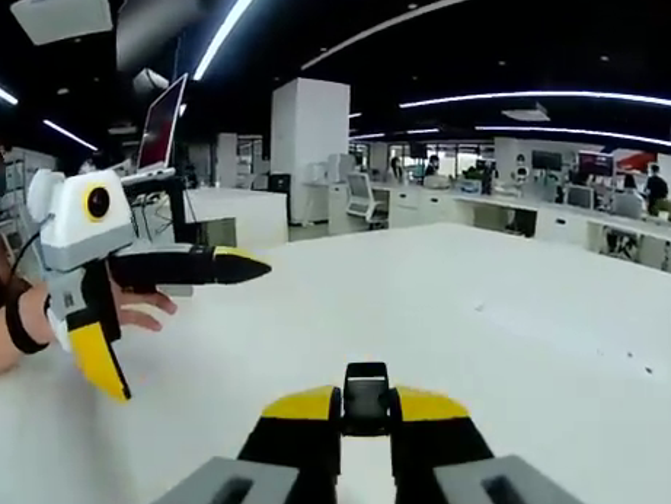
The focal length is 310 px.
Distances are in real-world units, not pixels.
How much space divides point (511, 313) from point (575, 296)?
159mm

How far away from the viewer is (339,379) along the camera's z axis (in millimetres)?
243

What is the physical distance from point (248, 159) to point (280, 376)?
19.036ft

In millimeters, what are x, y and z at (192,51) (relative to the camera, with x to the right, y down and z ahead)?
(-2013, -2696, 3197)

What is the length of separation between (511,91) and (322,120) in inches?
124.81

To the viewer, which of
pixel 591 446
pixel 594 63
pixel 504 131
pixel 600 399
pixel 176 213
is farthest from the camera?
pixel 504 131

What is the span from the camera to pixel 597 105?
317.4 centimetres

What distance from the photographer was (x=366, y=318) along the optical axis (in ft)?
1.157

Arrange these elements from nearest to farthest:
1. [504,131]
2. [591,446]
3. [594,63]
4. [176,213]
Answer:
1. [591,446]
2. [176,213]
3. [594,63]
4. [504,131]

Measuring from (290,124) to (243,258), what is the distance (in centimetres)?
507.0

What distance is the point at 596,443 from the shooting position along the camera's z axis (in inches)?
4.87

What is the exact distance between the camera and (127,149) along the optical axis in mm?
4882

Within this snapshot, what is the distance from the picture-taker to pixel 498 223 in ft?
9.469

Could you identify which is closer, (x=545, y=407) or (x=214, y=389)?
(x=545, y=407)

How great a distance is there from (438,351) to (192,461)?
9.27 inches

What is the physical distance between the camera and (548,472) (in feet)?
0.388

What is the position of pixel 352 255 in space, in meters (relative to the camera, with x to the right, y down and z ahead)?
(0.035, 0.007, 0.616)

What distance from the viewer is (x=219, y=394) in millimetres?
220

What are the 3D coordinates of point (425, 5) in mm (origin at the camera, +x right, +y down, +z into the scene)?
(843, -2551, 2296)

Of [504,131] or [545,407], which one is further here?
[504,131]

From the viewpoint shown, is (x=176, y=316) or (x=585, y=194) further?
(x=585, y=194)

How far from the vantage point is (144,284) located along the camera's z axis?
0.221 metres

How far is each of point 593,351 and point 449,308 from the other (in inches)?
7.61
